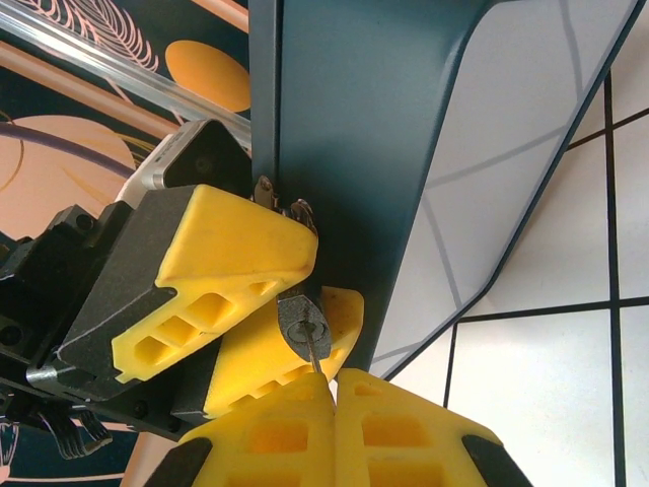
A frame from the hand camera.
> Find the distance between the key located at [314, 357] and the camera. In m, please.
0.118 metres
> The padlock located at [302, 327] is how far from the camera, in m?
0.115 metres
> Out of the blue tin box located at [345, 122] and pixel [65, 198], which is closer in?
The blue tin box located at [345, 122]
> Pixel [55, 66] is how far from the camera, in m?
0.738 metres
